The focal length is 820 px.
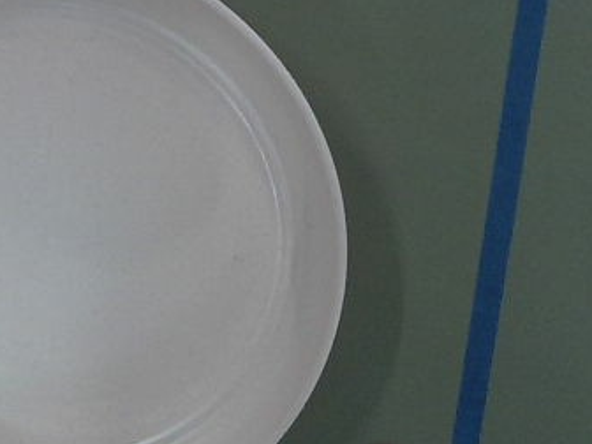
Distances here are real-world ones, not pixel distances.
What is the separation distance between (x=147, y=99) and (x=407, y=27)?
0.10 meters

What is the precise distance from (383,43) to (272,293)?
3.85 inches

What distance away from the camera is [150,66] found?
278 millimetres

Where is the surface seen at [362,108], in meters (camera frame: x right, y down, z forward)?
(0.024, -0.041, 0.294)

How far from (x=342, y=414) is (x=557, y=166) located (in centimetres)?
12.4

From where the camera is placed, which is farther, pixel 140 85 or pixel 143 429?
pixel 143 429

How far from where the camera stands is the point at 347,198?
301 mm

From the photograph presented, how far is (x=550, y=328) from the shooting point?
0.31 meters

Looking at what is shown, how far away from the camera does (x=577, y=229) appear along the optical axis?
30.2 centimetres

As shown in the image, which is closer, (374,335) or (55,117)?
(55,117)

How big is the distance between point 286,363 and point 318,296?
0.03 meters

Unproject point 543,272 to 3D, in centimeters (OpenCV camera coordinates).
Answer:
(9.2, 1.9, 30.4)

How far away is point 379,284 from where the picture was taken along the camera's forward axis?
0.31m

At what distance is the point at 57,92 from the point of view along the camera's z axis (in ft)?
0.93

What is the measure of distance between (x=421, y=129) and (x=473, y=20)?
0.04 metres

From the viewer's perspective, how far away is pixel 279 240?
289 mm

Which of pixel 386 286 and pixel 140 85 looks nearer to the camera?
pixel 140 85

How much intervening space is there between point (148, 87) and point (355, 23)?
76mm

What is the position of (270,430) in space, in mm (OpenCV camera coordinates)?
(-9, 72, 288)

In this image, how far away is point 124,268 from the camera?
0.968ft

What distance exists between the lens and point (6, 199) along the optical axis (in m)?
0.29
